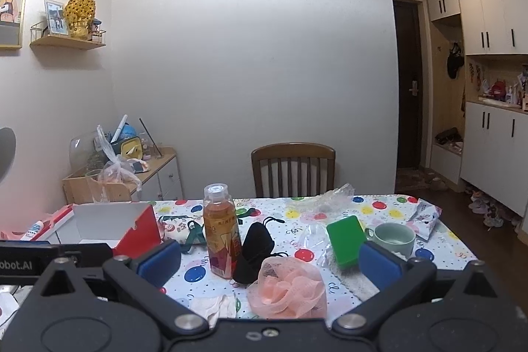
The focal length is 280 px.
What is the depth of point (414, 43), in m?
2.58
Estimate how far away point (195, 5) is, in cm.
120.7
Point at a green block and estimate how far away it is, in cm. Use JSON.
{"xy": [346, 233], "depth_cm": 51.3}
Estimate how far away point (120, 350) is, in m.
0.04
